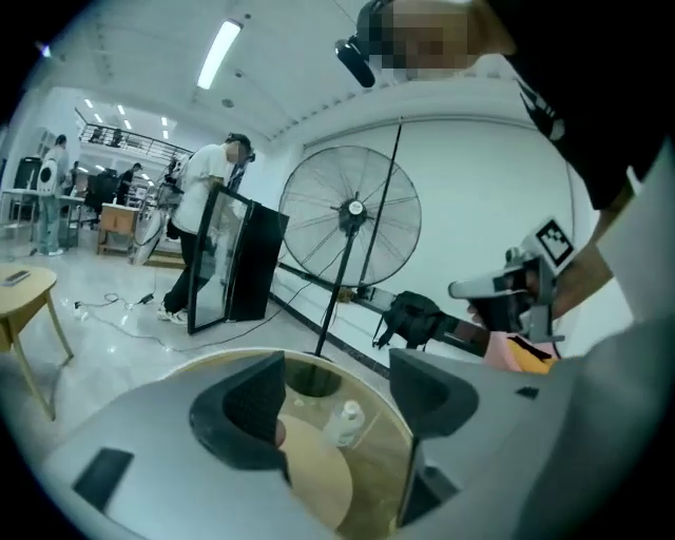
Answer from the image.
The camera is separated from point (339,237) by 846 millimetres.
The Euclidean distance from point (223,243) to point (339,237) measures 872 millimetres.
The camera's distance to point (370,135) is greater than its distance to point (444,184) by 541 millimetres.
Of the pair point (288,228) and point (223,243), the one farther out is point (223,243).
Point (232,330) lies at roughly 1154 millimetres from the camera.
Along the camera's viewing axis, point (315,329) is 1660 millimetres out.
